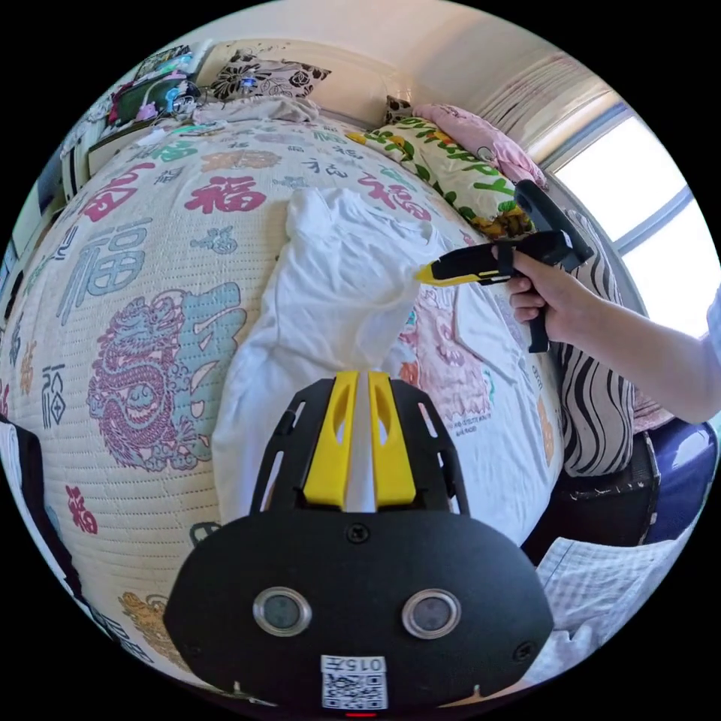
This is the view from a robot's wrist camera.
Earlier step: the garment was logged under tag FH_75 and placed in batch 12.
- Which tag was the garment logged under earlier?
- FH_75
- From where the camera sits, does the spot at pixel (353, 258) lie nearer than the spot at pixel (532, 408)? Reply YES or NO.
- YES.
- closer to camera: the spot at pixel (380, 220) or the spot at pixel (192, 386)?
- The spot at pixel (192, 386).
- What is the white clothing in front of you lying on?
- It is lying on a bed covered with a patterned quilt.
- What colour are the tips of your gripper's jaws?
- Bright yellow
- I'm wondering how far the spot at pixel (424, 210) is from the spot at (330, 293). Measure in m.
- Roughly 0.547 meters.
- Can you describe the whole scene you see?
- White clothing is spread out on a bed with a cream quilt printed with Chinese characters and a dragon. Pillows and other soft items lie along the far and right sides, near a bright window. A person's hand on the right is holding a black and yellow gripper over the clothes.
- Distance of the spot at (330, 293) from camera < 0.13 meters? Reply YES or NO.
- NO.
